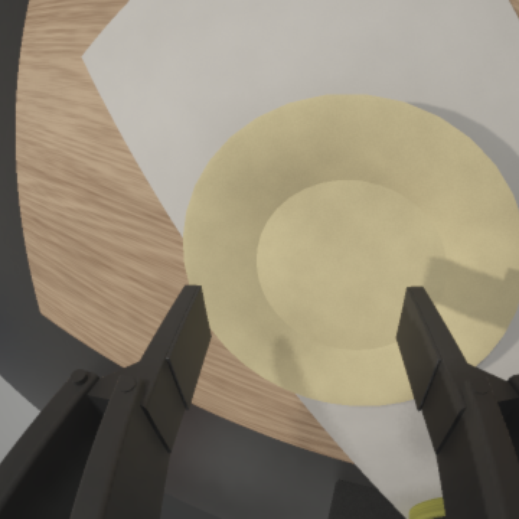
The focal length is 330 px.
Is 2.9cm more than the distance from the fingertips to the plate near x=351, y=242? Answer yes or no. no
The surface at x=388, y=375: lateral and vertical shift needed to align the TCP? right 5cm and down 7cm
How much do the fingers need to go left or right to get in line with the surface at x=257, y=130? left 2cm
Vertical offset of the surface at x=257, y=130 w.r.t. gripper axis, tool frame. up 6cm
